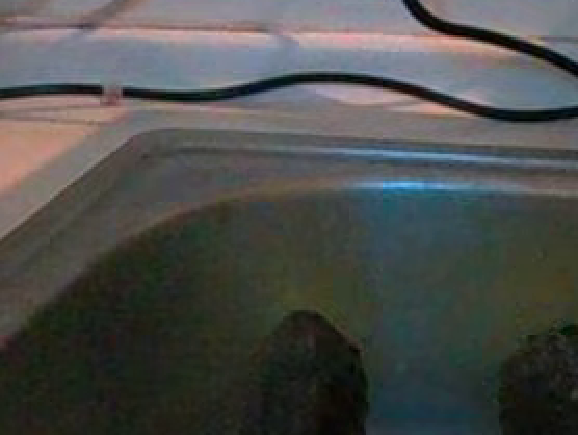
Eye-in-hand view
What distance is there between the point at (312, 150) and the point at (493, 173)? (Unit: meters)
Answer: 0.088
What distance is there between the point at (53, 107) and the point at (527, 240)? (Unit: meters)
Answer: 0.276
What distance is there between the point at (560, 304) and the point at (136, 261)? (Unit: meters)
Answer: 0.193
How far back from the lens is the point at (493, 173)? (Unit: meters)
Answer: 0.381
Would the point at (527, 240) be more than 0.9 metres from the camera in this shot? Yes or no?
Answer: no
